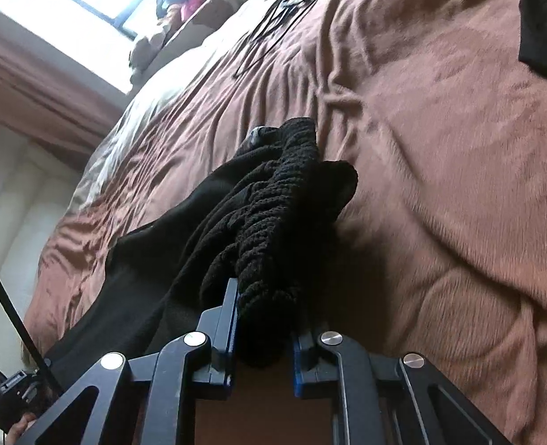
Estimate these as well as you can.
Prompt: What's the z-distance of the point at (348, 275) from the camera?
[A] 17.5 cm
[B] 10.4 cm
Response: A

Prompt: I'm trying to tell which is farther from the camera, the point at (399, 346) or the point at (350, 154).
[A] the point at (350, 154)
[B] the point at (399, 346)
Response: A

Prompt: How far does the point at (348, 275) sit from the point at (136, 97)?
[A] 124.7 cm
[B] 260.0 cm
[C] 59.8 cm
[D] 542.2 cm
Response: A

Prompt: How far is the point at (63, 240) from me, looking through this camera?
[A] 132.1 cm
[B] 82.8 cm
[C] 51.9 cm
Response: B

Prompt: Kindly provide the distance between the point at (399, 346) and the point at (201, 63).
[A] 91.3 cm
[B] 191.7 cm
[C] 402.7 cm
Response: A

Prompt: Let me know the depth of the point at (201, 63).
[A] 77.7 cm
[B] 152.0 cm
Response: A

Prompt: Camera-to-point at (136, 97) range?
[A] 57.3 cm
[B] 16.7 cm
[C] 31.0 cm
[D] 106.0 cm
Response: D

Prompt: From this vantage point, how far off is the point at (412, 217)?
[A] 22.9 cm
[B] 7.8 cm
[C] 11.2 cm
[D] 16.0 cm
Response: D

